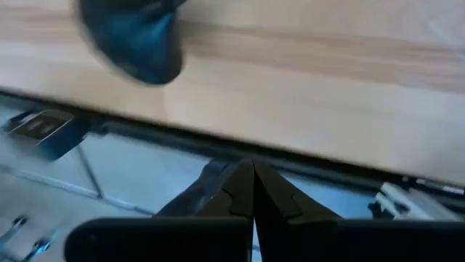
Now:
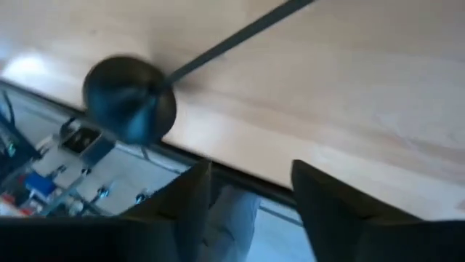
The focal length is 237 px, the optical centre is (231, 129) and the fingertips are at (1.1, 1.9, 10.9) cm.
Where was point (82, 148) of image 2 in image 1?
[42, 135]
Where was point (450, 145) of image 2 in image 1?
out of view
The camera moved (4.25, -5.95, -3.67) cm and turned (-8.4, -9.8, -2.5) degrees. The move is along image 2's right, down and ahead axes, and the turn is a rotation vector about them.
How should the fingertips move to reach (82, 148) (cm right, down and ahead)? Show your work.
Match in image 1: (42, 135)
Lens distortion: small
Corrected for the turn = (42, 135) rotated by (8.4, 9.8, 2.5) degrees = (100, 95)
Shift in y = 95 − 148 = -53 px
Pixels from centre = 95 − 129 = -34 px
Depth = (focal length × move down − pixels from centre × move ahead) / shift = (237 × (-5.95) − (-34) × (-3.67)) / (-53) = (-1410.15 − 124.78) / (-53) = -1534.93 / (-53) = 29.0 cm
Right of the camera ≈ -18.4 cm
Down from the camera ≈ 2.4 cm
From the fingertips = (right, down, depth) − fingertips = (-18.4, 2.4, 29.0) − (1.1, 1.9, 10.9) = (-19.5, 0.5, 18.1) cm
Between the fingers? no
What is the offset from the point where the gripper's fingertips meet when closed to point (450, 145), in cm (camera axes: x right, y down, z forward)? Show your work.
Match in image 1: out of view, so can't triangulate
Depth ≈ 12.3 cm
Right of the camera ≈ 11.5 cm
Down from the camera ≈ 0.9 cm
From the fingertips = (right, down, depth) − fingertips = (11.5, 0.9, 12.3) − (1.1, 1.9, 10.9) = (10.4, -1.0, 1.4) cm
Between the fingers? no
